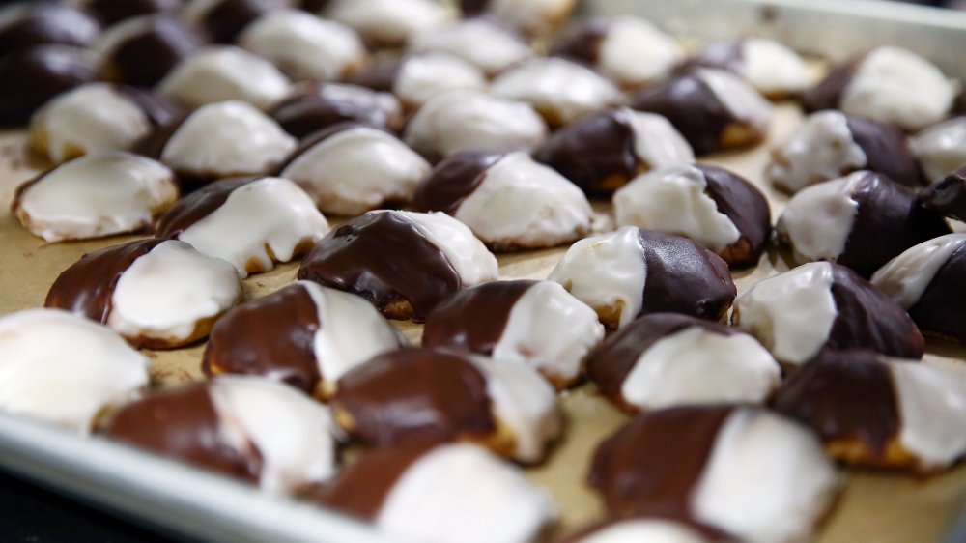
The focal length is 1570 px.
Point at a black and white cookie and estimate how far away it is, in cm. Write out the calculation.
Position in the image: (236, 430)
Opposite edges: (114, 414), (334, 445)
Size in the image = √((334 − 114)² + (445 − 414)²) = 222 px
Physical size ≈ 6.3 cm
Distance = focal length × physical size / size in the image = 1570 × 6.3 / 222 = 44.6 cm
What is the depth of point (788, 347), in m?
0.499
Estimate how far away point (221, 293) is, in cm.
52.7
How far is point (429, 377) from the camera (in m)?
0.458
